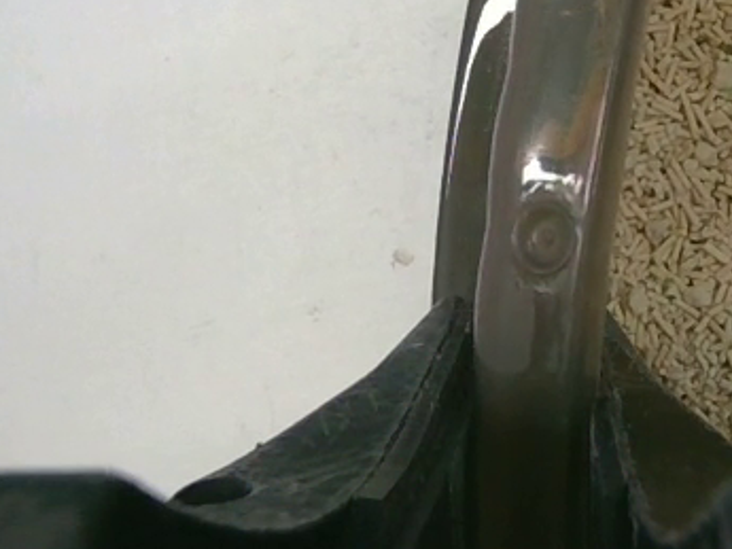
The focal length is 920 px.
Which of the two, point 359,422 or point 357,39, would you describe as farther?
point 357,39

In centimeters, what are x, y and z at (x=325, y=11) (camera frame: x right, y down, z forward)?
(-1.3, -9.4, 33.2)

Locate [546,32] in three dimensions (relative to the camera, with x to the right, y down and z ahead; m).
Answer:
(0.021, -0.029, 0.106)

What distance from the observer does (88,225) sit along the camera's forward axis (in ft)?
1.318

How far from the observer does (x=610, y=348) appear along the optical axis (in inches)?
4.49

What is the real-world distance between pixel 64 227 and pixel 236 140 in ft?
0.312

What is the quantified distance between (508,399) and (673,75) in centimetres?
14.2

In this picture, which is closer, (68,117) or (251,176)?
(251,176)

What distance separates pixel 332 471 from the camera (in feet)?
0.274

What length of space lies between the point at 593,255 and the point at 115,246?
31.2 cm

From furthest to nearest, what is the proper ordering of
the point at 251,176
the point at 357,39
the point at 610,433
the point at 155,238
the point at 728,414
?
the point at 155,238
the point at 251,176
the point at 357,39
the point at 728,414
the point at 610,433

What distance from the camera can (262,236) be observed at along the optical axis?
35.2 centimetres

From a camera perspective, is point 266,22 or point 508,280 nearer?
point 508,280

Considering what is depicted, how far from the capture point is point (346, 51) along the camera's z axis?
328mm

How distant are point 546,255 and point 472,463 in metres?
0.026

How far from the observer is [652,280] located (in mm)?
223

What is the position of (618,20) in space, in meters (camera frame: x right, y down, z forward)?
(0.030, -0.031, 0.106)

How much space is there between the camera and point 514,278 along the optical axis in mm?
108

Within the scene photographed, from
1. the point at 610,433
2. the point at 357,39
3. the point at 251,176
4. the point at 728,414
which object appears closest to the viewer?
the point at 610,433

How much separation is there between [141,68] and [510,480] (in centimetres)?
31.1

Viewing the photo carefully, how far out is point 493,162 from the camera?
11.0cm

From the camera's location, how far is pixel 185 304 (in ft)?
1.228

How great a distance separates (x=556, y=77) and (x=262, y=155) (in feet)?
0.827
